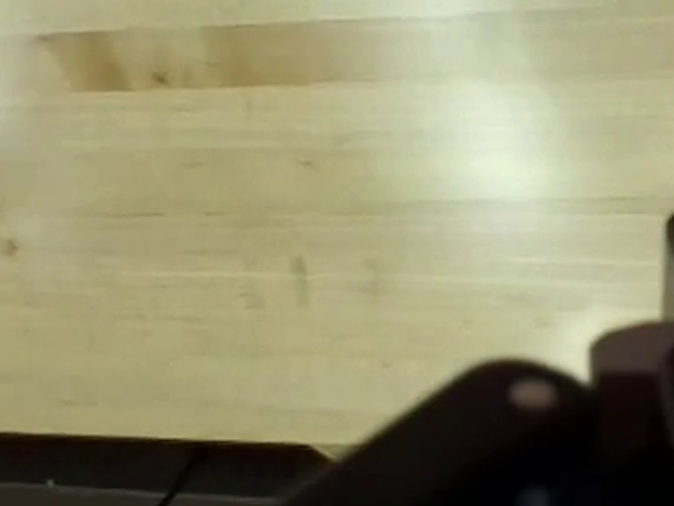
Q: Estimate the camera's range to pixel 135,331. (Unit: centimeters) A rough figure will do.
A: about 60 cm
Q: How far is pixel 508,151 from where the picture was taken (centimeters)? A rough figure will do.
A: about 47 cm
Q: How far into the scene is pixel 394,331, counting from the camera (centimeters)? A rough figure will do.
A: about 55 cm
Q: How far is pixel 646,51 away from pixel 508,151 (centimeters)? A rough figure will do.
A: about 7 cm
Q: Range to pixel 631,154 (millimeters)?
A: about 461 mm
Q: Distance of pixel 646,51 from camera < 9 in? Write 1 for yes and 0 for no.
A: 0
